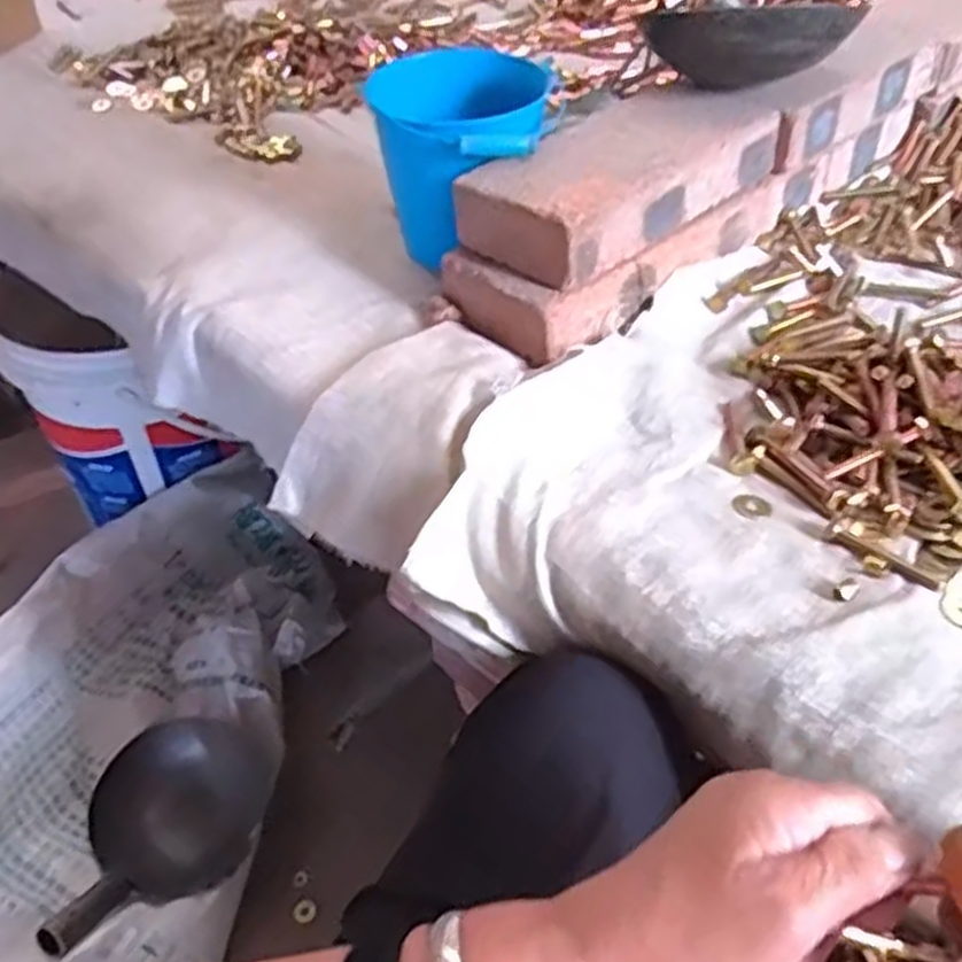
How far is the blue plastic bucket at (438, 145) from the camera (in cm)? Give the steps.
Edges: (436, 49), (436, 271)
Actual size ~ 17.2 cm
Apparent size = 271 - 49 = 222 px
Focal length ~ 910 px
Distance = focal length * actual size / apparent size = 910 * 17.2 / 222 = 70.5 cm
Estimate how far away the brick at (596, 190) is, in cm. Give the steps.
Edges: (477, 253), (774, 108)
Actual size ~ 23.6 cm
Apparent size = sqrt((774 - 477)**2 + (253 - 108)**2) = 331 px
Distance = focal length * actual size / apparent size = 910 * 23.6 / 331 = 64.9 cm
